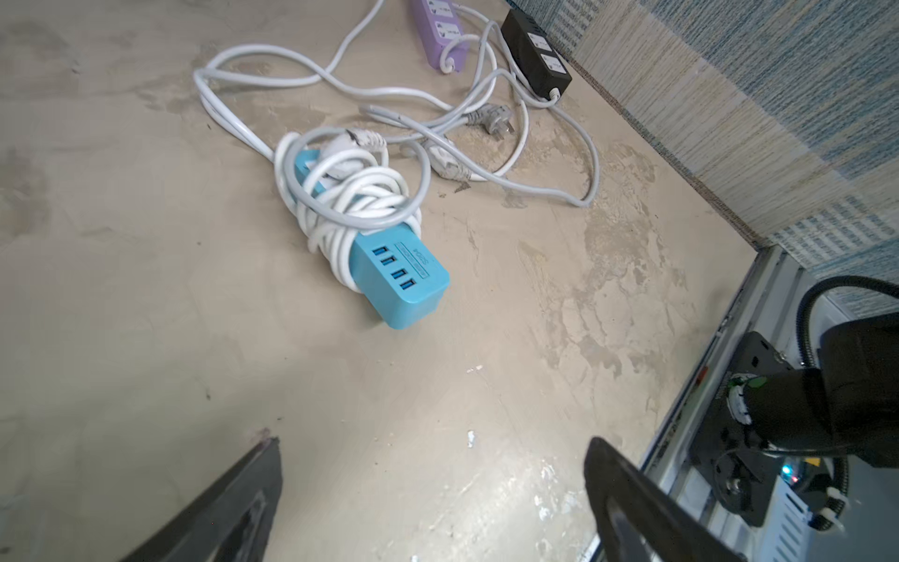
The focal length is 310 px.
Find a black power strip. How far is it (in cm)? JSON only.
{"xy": [538, 59], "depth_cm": 45.6}
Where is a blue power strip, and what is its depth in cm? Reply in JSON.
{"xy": [401, 277], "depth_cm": 21.4}
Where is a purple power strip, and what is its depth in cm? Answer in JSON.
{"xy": [438, 24], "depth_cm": 41.8}
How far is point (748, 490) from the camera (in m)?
0.272
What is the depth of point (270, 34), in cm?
36.8
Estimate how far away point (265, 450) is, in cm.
8.9
